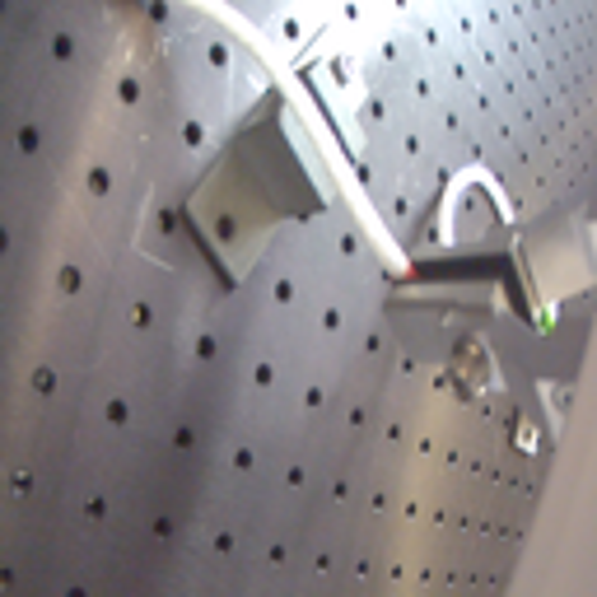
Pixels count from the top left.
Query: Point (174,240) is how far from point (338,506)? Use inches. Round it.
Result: About 4in.
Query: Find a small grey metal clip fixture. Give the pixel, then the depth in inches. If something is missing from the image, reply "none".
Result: (263,188), 7in
